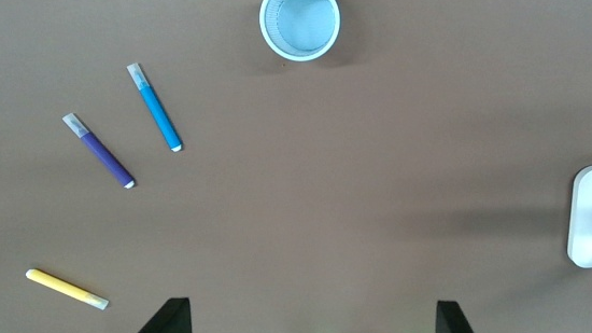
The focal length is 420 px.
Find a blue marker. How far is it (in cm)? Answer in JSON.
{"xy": [145, 89], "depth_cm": 58.0}
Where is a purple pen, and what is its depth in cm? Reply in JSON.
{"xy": [88, 138], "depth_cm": 59.9}
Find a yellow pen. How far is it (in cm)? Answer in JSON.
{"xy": [36, 275], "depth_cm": 67.0}
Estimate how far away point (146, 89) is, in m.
0.580
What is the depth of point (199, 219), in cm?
64.8
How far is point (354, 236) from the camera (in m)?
0.655
